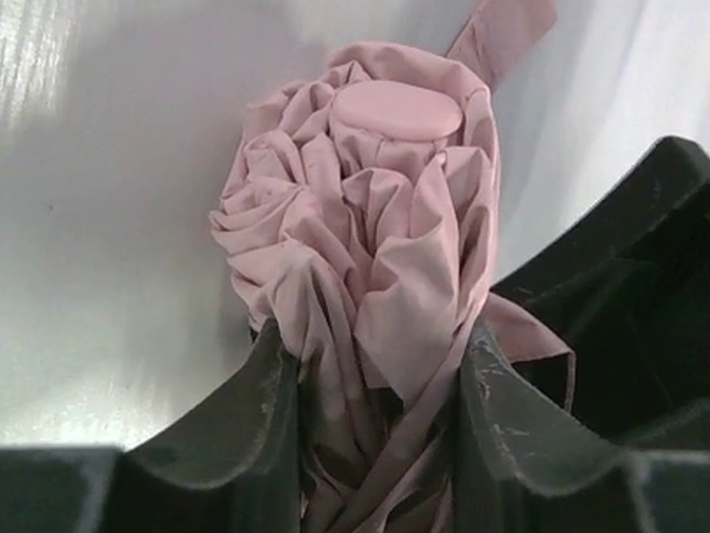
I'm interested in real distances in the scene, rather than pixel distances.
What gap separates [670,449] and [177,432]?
0.349 feet

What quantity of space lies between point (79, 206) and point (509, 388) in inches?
3.07

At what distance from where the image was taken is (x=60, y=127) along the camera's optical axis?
4.38 inches

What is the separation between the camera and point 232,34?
0.421ft

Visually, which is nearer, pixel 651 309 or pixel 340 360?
pixel 340 360

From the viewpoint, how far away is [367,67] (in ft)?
0.449

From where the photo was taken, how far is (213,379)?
6.29 inches

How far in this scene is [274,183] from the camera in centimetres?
12.5

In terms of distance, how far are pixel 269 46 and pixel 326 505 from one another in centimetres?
8.7

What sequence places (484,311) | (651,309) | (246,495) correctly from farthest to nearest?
(651,309) > (484,311) > (246,495)

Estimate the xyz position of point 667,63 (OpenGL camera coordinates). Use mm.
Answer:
(149, 97, -313)

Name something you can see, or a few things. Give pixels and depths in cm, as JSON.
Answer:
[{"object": "loose pink strap", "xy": [505, 4], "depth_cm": 19.1}, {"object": "umbrella", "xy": [372, 207], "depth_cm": 11.8}]

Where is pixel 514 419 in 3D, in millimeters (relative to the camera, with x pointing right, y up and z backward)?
(21, -20, -87)

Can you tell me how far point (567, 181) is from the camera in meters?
0.274

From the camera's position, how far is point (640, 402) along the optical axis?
17.4cm

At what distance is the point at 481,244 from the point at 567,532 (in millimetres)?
78

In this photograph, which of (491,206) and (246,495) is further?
(491,206)

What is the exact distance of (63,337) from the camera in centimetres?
12.7
